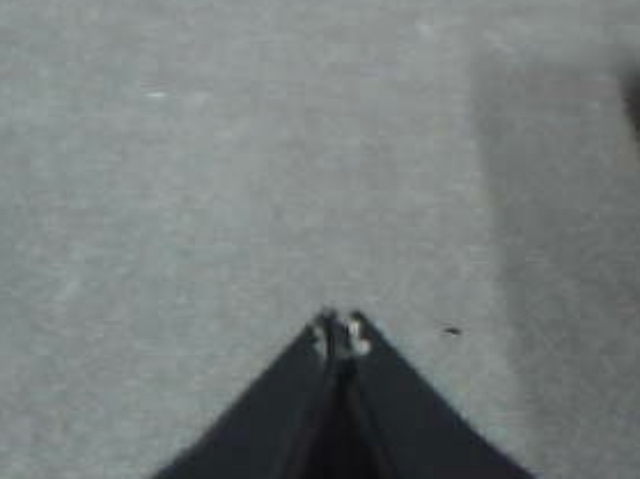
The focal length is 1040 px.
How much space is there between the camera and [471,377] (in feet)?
0.954

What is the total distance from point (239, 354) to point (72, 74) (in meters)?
0.169

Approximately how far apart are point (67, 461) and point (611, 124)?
238 mm

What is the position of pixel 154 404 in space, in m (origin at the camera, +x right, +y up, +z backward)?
(-0.043, -0.043, -0.280)

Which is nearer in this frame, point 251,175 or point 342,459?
point 342,459

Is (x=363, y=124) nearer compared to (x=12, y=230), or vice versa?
(x=12, y=230)

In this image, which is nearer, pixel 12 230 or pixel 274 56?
pixel 12 230

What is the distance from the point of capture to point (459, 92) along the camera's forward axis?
410mm

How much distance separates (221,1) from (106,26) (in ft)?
0.179

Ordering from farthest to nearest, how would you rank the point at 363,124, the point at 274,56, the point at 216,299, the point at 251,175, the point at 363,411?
the point at 274,56, the point at 363,124, the point at 251,175, the point at 216,299, the point at 363,411

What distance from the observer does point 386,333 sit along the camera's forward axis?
0.303 meters

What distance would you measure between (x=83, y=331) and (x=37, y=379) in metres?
0.020

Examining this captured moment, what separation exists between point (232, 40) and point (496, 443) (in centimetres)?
23.0

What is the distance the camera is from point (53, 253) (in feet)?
1.070

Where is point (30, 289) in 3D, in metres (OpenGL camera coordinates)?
(-0.085, -0.015, -0.313)

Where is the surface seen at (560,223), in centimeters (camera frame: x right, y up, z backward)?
(8.0, 0.5, -34.6)

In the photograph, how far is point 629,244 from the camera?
1.109ft

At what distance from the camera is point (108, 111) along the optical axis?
39.0 cm

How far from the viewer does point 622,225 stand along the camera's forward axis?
1.134 feet

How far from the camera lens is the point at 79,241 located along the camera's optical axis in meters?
0.331

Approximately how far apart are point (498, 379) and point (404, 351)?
27mm

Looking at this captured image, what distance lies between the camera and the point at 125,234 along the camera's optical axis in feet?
1.097

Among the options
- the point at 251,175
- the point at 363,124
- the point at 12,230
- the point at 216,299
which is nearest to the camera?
the point at 216,299
